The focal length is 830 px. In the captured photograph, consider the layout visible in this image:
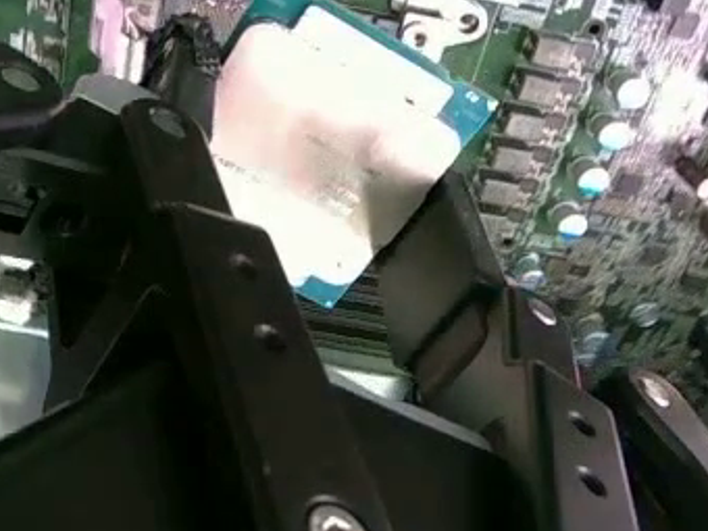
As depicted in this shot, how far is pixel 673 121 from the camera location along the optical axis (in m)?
0.232

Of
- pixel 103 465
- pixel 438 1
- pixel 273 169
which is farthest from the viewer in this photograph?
pixel 438 1

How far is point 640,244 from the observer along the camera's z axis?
0.254 m

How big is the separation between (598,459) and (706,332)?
188 mm

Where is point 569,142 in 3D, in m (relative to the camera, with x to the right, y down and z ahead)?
(0.058, -0.034, 0.232)

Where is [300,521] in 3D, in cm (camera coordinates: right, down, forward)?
(-0.4, 2.0, 6.5)

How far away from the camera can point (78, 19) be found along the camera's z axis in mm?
203

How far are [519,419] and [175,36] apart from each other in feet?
0.280

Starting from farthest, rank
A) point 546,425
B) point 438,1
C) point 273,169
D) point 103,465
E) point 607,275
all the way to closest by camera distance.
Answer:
point 607,275, point 438,1, point 273,169, point 546,425, point 103,465

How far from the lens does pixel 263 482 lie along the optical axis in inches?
2.61

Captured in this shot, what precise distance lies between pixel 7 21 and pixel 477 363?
154 mm

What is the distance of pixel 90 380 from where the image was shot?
96 millimetres

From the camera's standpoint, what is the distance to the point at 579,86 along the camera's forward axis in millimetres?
223

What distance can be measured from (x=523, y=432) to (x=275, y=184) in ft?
0.229

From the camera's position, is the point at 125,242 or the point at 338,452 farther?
the point at 125,242

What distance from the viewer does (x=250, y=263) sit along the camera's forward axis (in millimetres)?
91

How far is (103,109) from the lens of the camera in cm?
11.6

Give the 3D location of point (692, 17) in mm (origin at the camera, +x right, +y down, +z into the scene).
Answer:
(85, -63, 213)

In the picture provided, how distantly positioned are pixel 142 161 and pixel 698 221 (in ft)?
0.641

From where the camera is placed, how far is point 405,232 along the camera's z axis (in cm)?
15.9

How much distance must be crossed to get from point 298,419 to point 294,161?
80mm

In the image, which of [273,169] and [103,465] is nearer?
[103,465]
